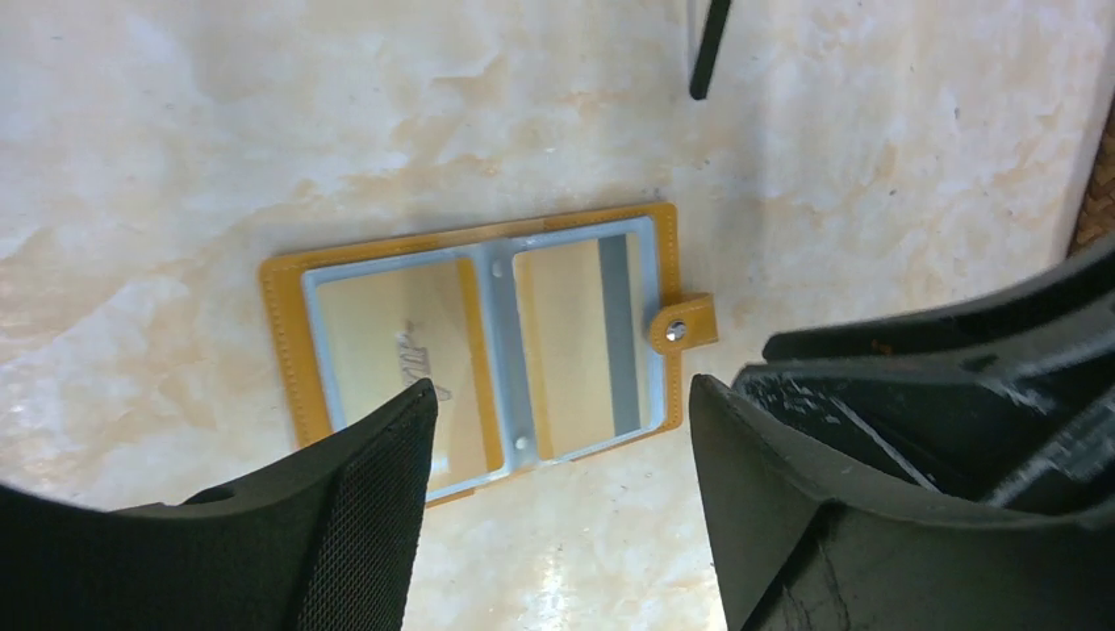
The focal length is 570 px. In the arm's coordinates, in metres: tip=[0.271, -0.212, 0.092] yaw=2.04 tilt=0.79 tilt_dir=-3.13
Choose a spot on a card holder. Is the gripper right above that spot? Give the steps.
Card holder: pixel (489, 346)
Spot straight below the gripper: (489, 336)
Offset right in the picture ≈ 0.000 m
Offset up in the picture ≈ -0.004 m
Picture right, in the arm's axes = (cos(yaw), sin(yaw)) = (cos(2.04), sin(2.04)) = (-0.452, 0.892)
Picture up, in the arm's axes = (-sin(yaw), cos(yaw)) = (-0.892, -0.452)
Move = offset right · picture right + offset up · picture up = 0.000 · (-0.452, 0.892) + (-0.004) · (-0.892, -0.452) = (0.004, 0.002) m
Target = tip + move = (0.271, -0.212) + (0.004, 0.002) = (0.275, -0.210) m
Distance to move = √(0.004² + 0.002²) = 0.004 m
Lined up (within 0.02 m)? 0.004 < 0.02, so yes
